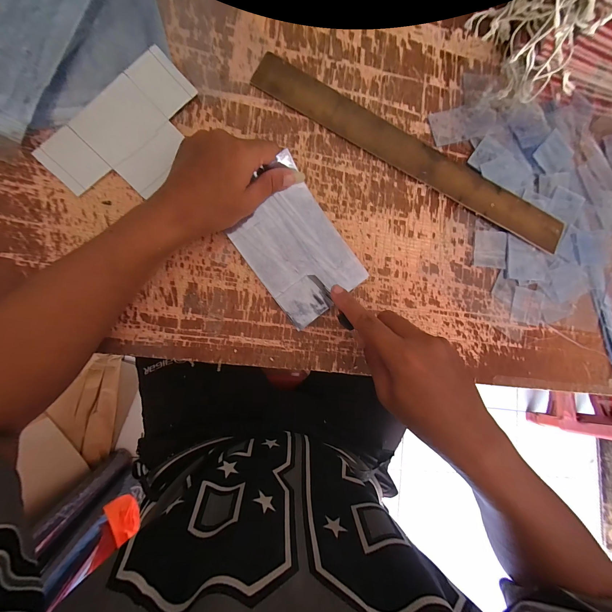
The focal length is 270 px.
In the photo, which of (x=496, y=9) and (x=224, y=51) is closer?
(x=224, y=51)

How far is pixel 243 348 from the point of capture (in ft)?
1.00

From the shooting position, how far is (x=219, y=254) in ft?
1.00

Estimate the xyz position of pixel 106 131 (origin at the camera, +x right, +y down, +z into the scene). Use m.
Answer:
(-0.206, -0.180, 0.281)

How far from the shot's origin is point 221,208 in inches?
10.02

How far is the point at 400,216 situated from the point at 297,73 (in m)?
0.21

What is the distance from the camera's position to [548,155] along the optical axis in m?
0.37

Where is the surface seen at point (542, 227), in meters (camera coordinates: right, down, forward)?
(0.315, -0.104, 0.363)

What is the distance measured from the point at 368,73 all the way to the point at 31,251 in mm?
436

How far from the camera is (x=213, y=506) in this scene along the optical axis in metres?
0.26

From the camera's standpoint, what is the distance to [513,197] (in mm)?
357

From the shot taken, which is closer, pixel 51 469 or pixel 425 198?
pixel 425 198

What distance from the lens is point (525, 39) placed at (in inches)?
13.65

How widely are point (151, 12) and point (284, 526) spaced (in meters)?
0.55

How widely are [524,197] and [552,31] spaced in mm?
183

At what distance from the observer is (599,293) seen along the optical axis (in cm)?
37.7

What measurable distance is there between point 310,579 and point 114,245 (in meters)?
0.31

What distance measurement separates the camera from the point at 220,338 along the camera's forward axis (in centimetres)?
30.1

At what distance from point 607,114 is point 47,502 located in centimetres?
147.0

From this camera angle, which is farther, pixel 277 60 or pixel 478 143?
pixel 478 143

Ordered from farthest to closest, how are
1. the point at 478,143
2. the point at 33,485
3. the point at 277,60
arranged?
the point at 33,485 → the point at 478,143 → the point at 277,60

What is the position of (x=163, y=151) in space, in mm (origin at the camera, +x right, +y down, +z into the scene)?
(-155, -168, 296)

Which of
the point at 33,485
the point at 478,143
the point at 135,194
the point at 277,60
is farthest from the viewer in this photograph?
the point at 33,485
